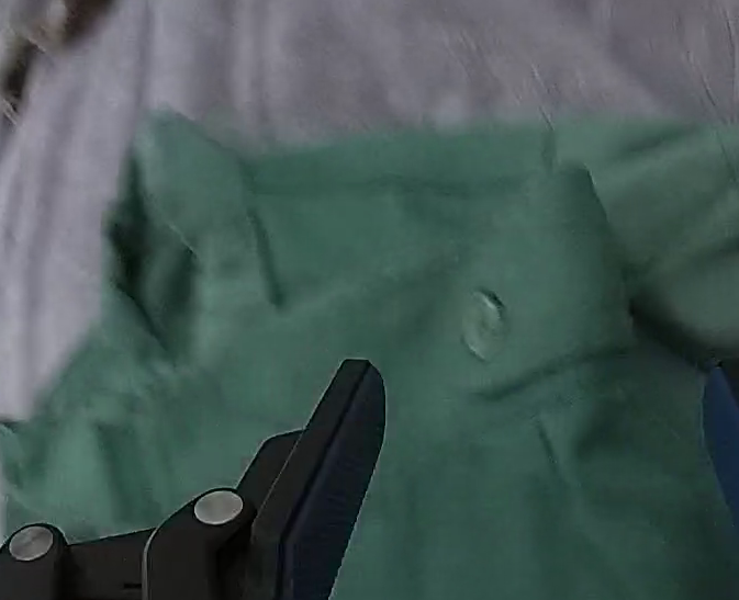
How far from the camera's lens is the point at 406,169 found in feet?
0.744

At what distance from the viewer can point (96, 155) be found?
0.447 m

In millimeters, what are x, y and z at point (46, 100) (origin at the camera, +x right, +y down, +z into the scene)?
(-316, -171, 574)

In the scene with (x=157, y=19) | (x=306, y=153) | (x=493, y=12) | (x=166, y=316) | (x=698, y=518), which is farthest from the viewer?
(x=157, y=19)

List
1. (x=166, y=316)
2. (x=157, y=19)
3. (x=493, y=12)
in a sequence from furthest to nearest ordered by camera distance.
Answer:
(x=157, y=19)
(x=166, y=316)
(x=493, y=12)

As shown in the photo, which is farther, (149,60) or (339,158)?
(149,60)

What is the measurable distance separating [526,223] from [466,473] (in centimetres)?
7.7

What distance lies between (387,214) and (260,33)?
0.481ft

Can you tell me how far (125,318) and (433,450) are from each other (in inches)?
8.13

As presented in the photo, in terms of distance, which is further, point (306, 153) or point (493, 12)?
point (306, 153)

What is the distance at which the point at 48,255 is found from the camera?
0.481 m

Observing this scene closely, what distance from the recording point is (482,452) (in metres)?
0.194

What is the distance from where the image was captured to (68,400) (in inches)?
15.92

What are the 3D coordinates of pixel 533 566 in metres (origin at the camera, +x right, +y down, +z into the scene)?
(0.042, 0.076, 0.177)

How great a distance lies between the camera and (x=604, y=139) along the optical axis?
0.177 metres

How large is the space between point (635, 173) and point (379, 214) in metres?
0.093

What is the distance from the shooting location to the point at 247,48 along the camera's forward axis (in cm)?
31.8

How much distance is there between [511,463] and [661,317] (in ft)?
0.197

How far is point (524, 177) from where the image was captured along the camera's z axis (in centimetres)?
19.4

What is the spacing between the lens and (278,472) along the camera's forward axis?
0.309 feet

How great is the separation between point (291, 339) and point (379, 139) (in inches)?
3.14

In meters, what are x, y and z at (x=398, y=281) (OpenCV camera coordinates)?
(0.009, -0.006, 0.219)

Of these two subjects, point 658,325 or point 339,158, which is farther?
point 339,158
